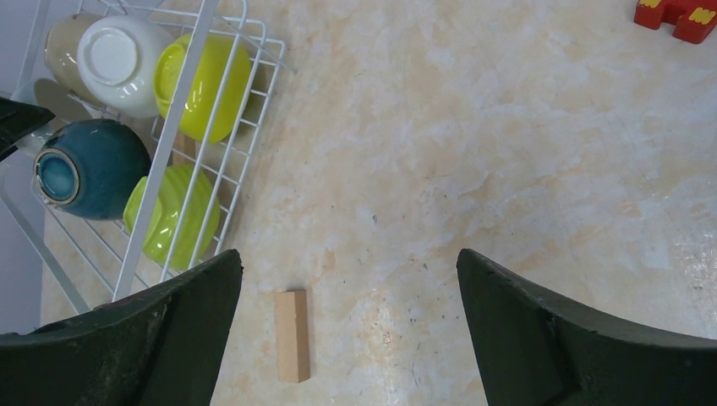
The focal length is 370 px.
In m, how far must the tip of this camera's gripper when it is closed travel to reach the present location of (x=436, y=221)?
0.133

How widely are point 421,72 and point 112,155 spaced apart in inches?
13.47

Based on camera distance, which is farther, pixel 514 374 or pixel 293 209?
pixel 293 209

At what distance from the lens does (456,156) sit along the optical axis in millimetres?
264

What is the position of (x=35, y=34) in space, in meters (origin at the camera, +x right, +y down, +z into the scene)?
(-0.434, -0.230, 0.486)

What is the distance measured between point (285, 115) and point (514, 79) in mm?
216

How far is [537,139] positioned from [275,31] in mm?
294

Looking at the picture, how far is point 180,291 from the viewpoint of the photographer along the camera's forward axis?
97 millimetres

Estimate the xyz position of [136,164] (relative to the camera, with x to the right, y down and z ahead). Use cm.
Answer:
(-25.5, -4.7, 41.7)

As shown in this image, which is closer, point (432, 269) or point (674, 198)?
point (674, 198)

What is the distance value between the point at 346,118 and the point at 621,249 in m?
0.224

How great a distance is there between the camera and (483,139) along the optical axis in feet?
0.836

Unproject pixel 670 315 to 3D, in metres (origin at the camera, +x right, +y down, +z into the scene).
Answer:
(0.164, 0.058, 0.190)

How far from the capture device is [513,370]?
0.319ft

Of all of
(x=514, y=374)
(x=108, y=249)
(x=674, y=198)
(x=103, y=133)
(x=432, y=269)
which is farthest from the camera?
(x=108, y=249)

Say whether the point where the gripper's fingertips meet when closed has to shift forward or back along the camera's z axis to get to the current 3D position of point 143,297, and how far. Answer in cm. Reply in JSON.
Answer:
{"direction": "back", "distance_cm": 5.6}

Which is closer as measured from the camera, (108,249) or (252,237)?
(252,237)

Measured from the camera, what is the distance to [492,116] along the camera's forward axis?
25.3 centimetres

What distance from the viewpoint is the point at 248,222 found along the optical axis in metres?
0.380

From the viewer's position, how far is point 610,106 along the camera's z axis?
0.215 m

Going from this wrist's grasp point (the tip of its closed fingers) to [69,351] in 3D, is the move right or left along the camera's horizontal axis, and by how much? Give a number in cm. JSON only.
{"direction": "left", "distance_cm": 4.3}

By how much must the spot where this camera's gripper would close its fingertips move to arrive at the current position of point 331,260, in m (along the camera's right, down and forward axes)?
(-0.020, 0.027, 0.167)

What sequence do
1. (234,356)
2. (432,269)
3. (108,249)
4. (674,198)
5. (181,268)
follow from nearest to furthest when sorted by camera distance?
(674,198) → (432,269) → (181,268) → (234,356) → (108,249)

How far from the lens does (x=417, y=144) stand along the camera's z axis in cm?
28.2

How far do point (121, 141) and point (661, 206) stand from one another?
0.487 metres

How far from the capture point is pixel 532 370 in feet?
0.286

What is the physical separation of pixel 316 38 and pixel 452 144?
0.601 ft
